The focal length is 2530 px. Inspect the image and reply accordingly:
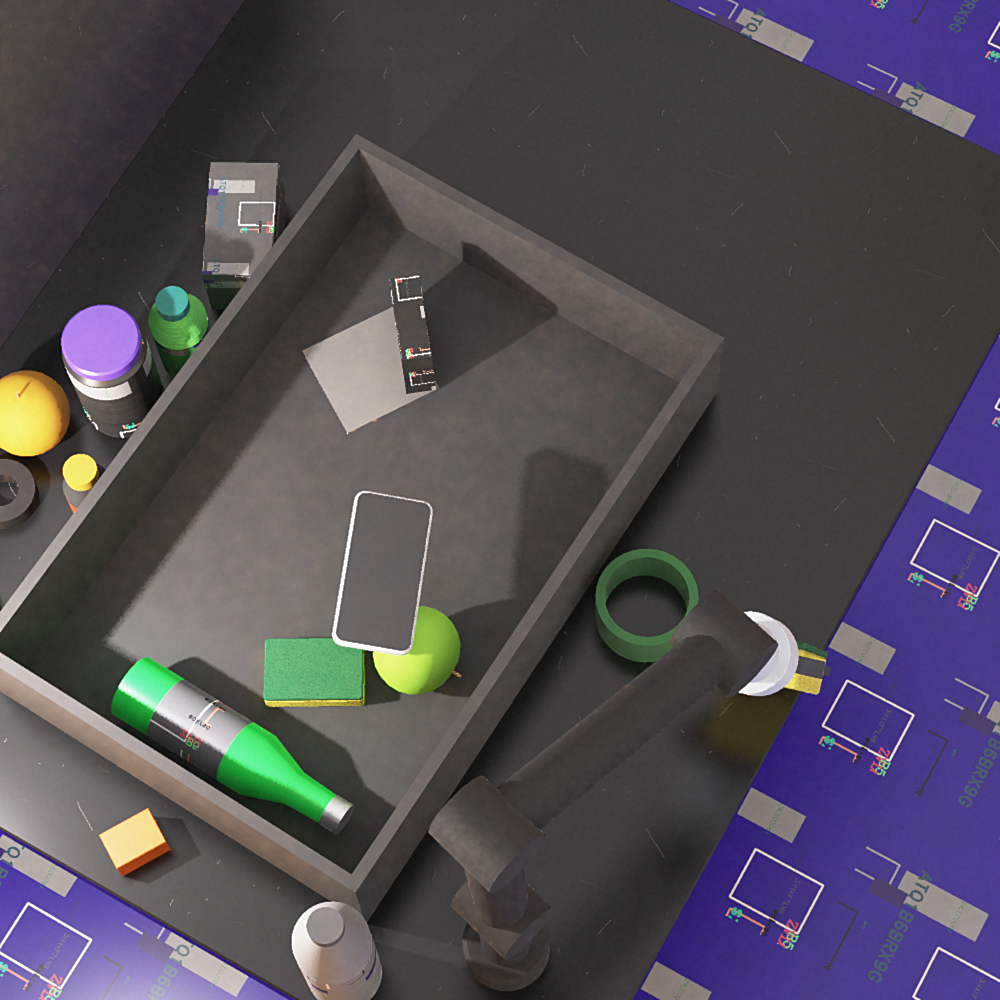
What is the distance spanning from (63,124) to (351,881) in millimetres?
887

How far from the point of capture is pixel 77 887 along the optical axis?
3028 millimetres

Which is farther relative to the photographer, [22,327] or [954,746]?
[954,746]

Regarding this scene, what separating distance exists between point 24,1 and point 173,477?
18.27 inches

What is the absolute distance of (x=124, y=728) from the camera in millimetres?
2286

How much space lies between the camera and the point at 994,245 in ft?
8.03

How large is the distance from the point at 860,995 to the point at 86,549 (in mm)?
1172

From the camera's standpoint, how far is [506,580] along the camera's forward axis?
2330 millimetres

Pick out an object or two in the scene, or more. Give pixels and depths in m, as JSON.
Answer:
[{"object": "phone", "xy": [383, 573], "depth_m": 2.237}, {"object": "bottle", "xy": [177, 326], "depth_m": 2.327}]

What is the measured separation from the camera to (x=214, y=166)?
7.920ft

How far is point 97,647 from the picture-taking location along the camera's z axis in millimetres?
2315

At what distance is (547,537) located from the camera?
2.34 metres

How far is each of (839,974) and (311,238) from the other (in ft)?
3.77

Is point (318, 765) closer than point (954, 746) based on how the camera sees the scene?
Yes

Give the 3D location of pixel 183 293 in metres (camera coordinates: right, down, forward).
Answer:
(-0.290, -0.189, 2.318)

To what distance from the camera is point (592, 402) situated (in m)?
2.39

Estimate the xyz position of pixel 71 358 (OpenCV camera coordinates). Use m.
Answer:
(-0.384, -0.127, 2.271)

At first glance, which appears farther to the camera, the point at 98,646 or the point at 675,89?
the point at 675,89
